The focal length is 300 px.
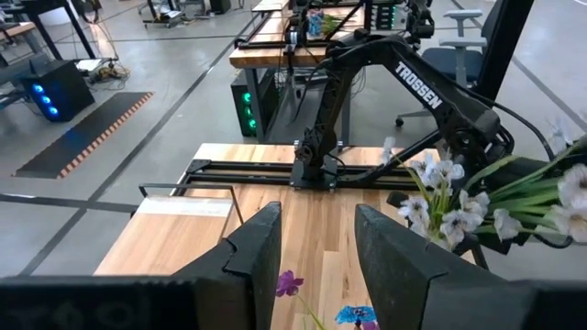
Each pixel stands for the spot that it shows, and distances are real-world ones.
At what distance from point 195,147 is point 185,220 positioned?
2035 mm

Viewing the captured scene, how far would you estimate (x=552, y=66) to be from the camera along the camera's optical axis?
10.263ft

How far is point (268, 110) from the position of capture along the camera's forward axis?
7.298ft

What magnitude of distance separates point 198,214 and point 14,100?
3626mm

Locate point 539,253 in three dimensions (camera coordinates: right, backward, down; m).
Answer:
(1.304, -1.565, 0.460)

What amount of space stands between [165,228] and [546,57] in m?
4.343

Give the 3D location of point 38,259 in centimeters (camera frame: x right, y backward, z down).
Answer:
(-151.9, -173.2, 54.6)

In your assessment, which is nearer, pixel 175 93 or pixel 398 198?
pixel 398 198

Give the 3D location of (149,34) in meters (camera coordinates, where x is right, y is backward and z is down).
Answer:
(-2.487, -5.029, -2.276)

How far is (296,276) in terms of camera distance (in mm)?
624

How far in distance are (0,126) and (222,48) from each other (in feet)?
8.749

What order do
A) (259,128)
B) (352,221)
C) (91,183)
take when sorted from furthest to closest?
(91,183), (259,128), (352,221)

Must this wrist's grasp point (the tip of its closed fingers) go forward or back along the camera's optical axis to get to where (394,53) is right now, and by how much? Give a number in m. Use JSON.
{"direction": "forward", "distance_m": 0.363}

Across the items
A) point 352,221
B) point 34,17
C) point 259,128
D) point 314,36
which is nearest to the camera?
point 352,221

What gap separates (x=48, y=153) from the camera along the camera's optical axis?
8.415 feet

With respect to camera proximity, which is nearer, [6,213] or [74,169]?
[6,213]

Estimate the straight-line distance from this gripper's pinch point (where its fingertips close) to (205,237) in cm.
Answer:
47.2

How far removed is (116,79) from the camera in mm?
3701

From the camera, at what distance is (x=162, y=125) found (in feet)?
9.149

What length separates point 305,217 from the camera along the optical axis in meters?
0.745

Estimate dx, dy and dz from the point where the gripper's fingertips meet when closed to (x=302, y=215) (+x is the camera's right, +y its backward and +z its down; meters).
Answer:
(0.007, -0.641, 0.103)

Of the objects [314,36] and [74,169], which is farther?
[74,169]

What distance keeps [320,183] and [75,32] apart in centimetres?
469.0

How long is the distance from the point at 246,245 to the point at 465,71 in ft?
7.356

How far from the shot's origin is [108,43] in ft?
12.775

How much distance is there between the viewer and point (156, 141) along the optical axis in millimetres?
2595

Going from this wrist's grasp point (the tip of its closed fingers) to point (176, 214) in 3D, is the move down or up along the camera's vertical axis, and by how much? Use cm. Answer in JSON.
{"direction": "down", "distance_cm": 7.3}
